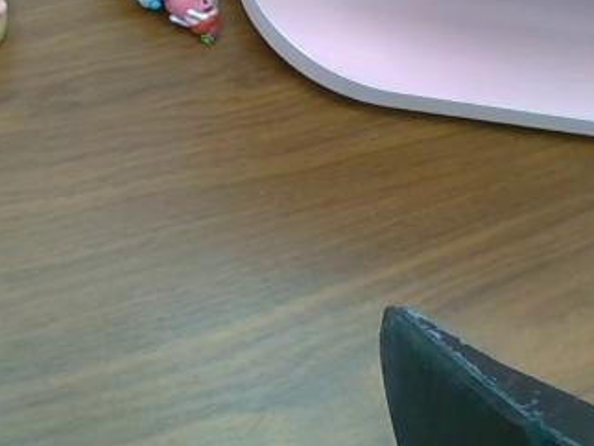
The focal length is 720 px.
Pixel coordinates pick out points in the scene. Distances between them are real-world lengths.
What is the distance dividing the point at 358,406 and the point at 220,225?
110 millimetres

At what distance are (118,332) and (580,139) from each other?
0.957ft

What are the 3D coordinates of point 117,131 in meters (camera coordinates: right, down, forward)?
(-0.094, -0.047, 0.365)

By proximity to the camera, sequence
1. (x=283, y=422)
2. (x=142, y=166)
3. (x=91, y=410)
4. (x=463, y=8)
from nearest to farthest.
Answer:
(x=91, y=410)
(x=283, y=422)
(x=142, y=166)
(x=463, y=8)

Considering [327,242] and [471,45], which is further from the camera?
[471,45]

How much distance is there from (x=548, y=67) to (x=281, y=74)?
0.151 m

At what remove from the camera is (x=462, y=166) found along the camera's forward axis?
16.28 inches

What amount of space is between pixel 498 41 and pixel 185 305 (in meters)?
0.231

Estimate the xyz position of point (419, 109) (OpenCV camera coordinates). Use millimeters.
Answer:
(66, -62, 401)

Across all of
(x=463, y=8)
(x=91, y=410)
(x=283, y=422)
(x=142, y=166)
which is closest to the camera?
(x=91, y=410)

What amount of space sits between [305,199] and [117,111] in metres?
0.109

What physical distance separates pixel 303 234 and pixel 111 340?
111mm

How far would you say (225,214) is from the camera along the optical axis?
365 millimetres

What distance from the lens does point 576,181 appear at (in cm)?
43.1

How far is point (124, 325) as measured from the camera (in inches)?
13.03

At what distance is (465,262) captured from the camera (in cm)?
39.2

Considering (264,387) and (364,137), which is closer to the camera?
(264,387)

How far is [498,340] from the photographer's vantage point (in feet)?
1.250

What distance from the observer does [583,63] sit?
42.8 centimetres

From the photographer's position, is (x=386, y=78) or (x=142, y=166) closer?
(x=142, y=166)

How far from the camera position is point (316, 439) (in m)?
0.337

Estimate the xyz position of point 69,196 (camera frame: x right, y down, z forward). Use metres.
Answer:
(-0.113, -0.013, 0.346)

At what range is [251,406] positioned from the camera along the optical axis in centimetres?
33.4
